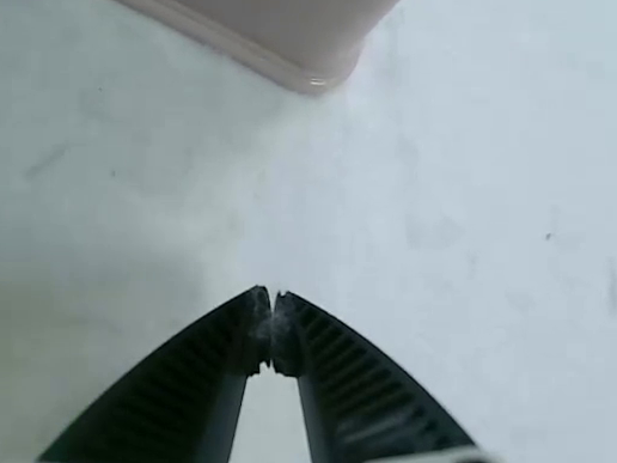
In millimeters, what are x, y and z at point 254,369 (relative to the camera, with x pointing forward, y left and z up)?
(117, 12, -30)

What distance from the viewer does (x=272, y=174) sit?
17.2cm

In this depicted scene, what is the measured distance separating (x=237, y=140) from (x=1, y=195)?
67mm

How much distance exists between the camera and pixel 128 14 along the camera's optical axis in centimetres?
16.9

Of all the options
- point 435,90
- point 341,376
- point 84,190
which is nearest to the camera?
point 341,376

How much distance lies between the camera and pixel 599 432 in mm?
188

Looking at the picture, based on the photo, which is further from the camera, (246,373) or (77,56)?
(77,56)

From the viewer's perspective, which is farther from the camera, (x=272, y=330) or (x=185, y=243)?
(x=185, y=243)

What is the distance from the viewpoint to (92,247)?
0.150 meters

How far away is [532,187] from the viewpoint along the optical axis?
20.3cm

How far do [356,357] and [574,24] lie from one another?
19.5 centimetres

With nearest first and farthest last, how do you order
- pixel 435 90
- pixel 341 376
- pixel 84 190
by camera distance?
pixel 341 376, pixel 84 190, pixel 435 90

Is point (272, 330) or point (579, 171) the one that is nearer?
point (272, 330)

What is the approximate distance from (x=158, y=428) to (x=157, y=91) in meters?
0.110

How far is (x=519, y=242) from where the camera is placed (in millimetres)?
195

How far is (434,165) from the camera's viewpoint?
191 millimetres

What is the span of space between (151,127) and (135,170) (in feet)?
0.047

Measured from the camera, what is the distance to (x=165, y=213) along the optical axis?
15.9cm

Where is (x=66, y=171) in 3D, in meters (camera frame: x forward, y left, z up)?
(0.152, 0.068, 0.017)

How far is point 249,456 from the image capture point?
0.152m

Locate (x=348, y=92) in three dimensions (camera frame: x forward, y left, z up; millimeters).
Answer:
(187, -14, 48)

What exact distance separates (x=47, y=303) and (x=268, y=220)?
0.216 ft

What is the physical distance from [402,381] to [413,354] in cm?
7.7
